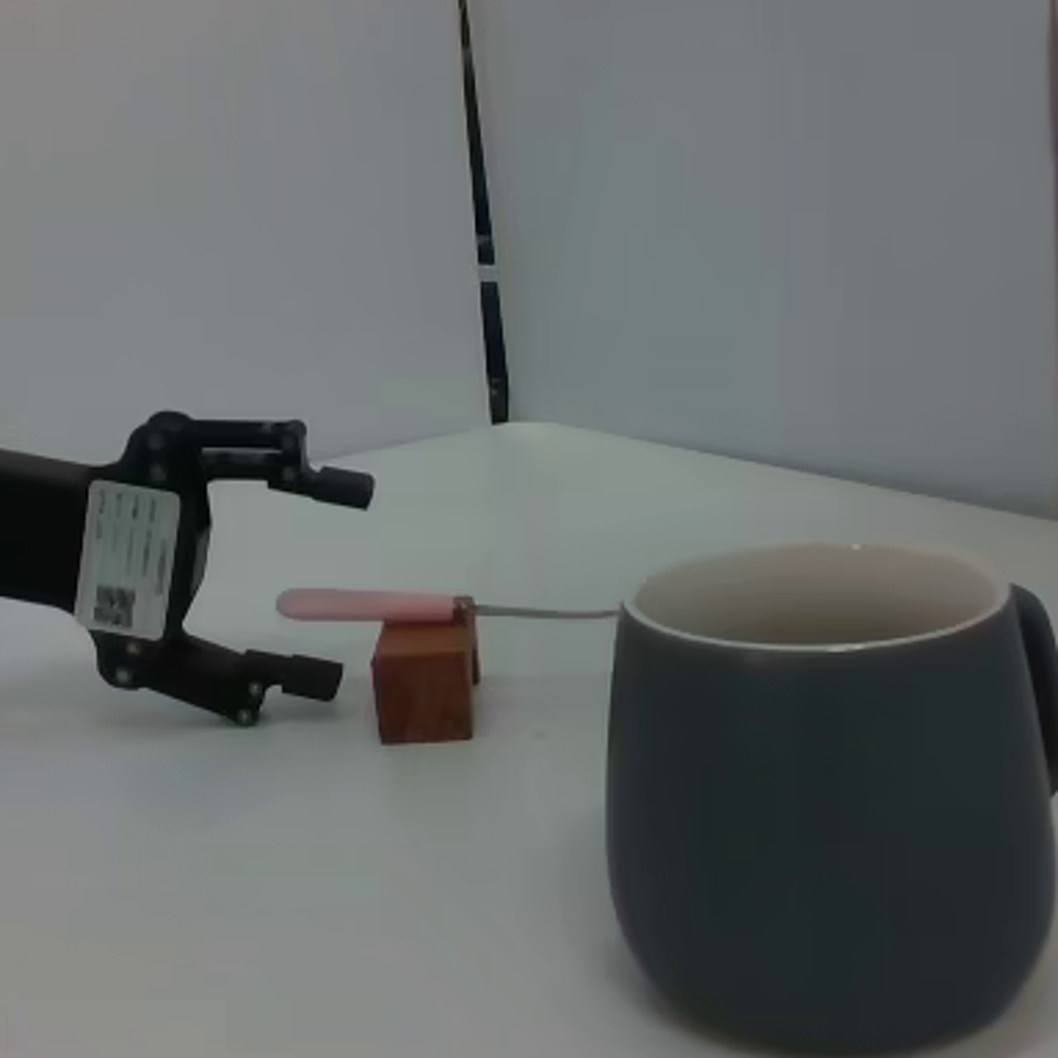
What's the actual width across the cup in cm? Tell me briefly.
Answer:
Width-wise, the cup comes in at 8.8 centimetres.
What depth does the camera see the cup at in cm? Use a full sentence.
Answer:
The photo places the cup at a depth of 31.8 centimetres.
